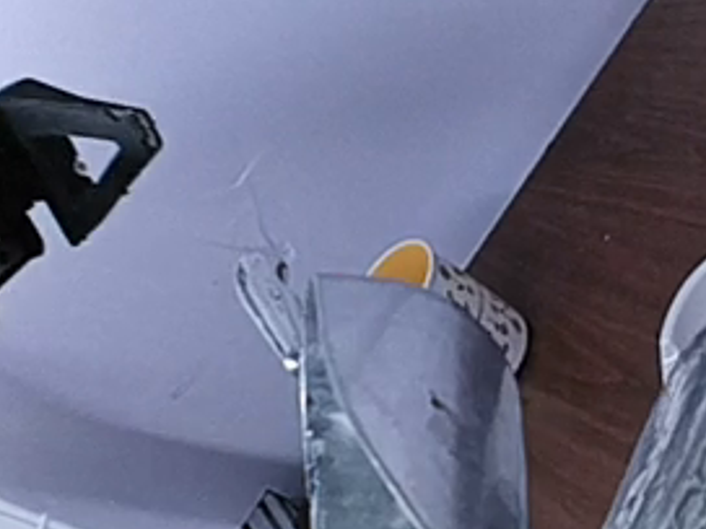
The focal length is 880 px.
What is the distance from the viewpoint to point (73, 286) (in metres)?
0.758

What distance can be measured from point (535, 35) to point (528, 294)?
29.0 cm

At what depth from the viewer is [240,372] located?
0.834m

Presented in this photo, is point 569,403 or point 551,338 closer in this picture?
point 569,403

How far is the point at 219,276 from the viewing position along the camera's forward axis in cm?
80.5

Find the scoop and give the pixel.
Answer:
(406, 501)

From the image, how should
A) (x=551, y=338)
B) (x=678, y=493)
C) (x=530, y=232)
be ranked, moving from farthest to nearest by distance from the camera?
(x=530, y=232) > (x=551, y=338) > (x=678, y=493)

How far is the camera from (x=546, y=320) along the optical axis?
704 millimetres

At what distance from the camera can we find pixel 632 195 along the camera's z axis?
0.701 metres

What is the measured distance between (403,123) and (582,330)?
0.285m

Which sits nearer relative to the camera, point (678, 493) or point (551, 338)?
point (678, 493)

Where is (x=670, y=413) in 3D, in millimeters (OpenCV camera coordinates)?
(63, 31, 167)

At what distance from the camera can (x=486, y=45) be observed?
33.37 inches

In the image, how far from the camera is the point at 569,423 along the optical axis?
24.46 inches

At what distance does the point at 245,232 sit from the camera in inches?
31.71

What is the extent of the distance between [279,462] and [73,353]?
0.232 metres

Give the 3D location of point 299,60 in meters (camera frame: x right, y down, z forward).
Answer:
(-0.051, -0.183, 0.787)

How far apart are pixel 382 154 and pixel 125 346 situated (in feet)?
0.986
